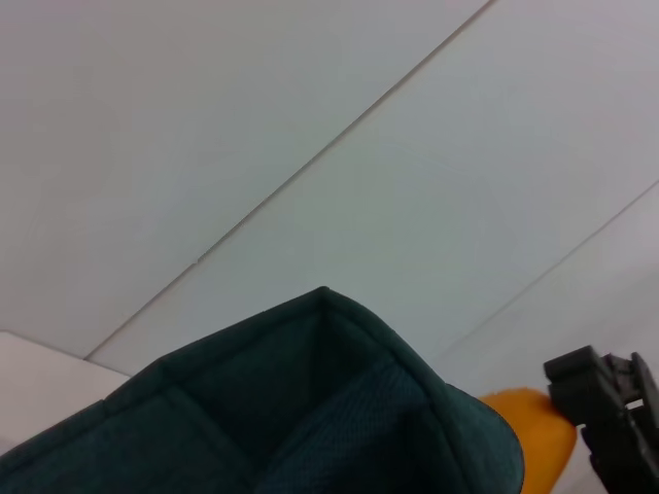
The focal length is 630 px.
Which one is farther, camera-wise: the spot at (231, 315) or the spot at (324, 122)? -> The spot at (231, 315)
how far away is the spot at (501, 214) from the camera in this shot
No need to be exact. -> Approx. 57 centimeters
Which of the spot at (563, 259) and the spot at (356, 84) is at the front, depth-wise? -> The spot at (356, 84)
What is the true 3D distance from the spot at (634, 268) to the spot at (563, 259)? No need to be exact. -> Approx. 17 centimeters
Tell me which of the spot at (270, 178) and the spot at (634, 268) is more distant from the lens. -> The spot at (634, 268)
